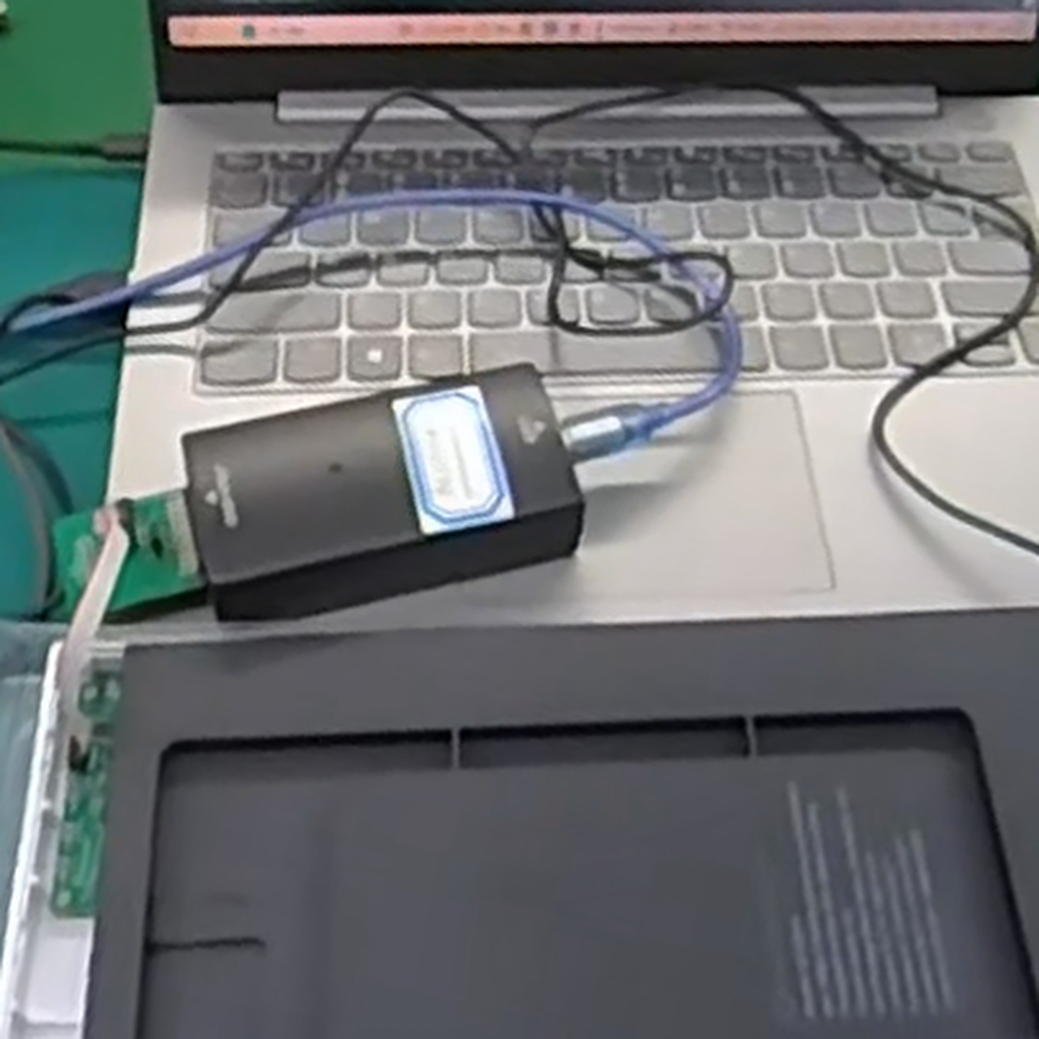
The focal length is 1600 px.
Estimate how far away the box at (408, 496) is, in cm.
43.9
